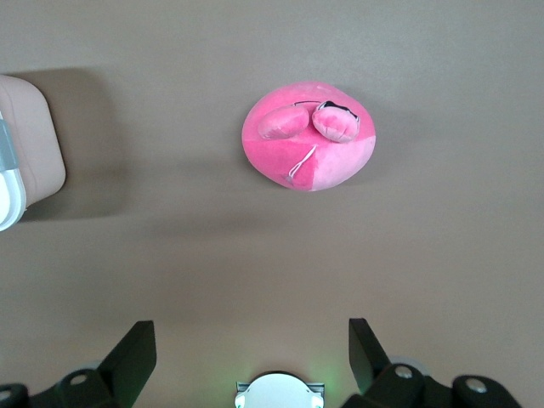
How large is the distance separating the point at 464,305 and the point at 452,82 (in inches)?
15.74

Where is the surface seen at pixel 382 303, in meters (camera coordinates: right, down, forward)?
(0.206, 0.185, 0.619)

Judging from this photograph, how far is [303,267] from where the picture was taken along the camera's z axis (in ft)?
1.99

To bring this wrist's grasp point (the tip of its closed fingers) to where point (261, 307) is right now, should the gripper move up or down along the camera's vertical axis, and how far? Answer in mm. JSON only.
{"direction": "down", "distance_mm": 138}

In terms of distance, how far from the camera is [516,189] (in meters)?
0.54

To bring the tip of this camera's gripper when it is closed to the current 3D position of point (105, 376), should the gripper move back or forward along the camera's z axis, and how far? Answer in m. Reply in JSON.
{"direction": "back", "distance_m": 0.051}

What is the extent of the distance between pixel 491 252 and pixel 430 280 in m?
0.12

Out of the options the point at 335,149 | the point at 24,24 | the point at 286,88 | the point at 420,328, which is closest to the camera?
the point at 335,149

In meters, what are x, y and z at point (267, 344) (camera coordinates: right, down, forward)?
(-0.014, 0.282, 0.663)

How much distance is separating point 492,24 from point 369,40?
176 mm

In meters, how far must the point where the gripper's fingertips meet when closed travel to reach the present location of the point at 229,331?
0.54

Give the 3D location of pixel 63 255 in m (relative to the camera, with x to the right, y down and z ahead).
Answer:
(-0.409, 0.097, 0.632)

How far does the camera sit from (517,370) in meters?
0.64

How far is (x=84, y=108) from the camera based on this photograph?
0.55m

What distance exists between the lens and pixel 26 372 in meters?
0.72

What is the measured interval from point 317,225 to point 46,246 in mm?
520

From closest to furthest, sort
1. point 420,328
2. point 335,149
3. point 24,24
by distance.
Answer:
point 335,149 < point 24,24 < point 420,328

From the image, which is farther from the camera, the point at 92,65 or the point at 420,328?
the point at 420,328

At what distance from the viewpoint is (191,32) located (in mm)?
503

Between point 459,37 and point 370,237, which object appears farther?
point 370,237

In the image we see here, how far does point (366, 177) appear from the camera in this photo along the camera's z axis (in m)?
0.55

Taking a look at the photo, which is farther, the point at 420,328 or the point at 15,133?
the point at 420,328

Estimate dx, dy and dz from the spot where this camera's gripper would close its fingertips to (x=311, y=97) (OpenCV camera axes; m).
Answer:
(0.058, -0.197, 0.254)

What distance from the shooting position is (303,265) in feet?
1.99

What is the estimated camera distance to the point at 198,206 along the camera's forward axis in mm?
586

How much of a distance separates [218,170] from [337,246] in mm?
249

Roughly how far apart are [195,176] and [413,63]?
0.39 m
